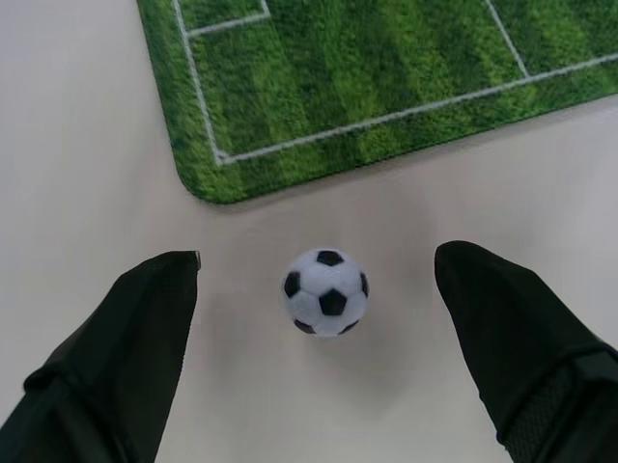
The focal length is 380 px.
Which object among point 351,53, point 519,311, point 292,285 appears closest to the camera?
point 519,311

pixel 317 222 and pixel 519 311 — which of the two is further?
pixel 317 222

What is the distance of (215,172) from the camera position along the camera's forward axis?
123 mm

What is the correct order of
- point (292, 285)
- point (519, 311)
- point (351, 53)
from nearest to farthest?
1. point (519, 311)
2. point (292, 285)
3. point (351, 53)

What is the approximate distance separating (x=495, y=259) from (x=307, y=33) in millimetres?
99

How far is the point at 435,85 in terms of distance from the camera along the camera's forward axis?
12.6 centimetres

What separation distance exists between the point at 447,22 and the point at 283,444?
14.5 centimetres

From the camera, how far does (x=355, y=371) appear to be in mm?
105

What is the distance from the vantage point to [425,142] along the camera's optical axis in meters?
0.122

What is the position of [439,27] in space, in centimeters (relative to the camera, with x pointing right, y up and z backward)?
(4.7, 7.1, -13.1)

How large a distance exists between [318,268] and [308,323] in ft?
0.050

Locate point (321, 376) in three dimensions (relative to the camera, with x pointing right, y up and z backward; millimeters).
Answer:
(5, -41, -106)

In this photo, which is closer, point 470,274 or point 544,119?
point 470,274

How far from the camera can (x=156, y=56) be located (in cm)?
13.2

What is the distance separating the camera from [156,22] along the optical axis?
0.135m

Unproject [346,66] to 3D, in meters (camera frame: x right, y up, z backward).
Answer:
(0.014, 0.056, -0.128)

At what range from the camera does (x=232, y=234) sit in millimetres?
117

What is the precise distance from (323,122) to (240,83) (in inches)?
1.26

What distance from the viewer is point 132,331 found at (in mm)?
63

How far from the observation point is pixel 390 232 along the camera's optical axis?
0.113 m

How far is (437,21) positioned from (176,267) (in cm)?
12.0

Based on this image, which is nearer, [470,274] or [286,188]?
[470,274]

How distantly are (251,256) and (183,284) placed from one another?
28 mm
